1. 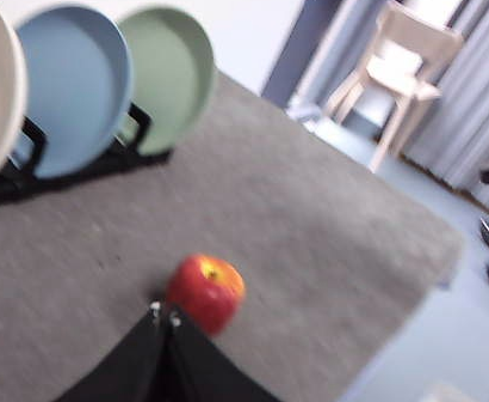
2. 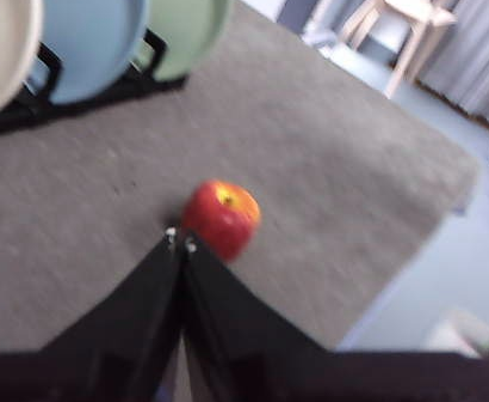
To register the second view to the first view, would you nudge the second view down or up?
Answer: Down
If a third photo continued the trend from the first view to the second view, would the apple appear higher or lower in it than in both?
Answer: Higher
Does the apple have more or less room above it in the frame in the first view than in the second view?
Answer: More
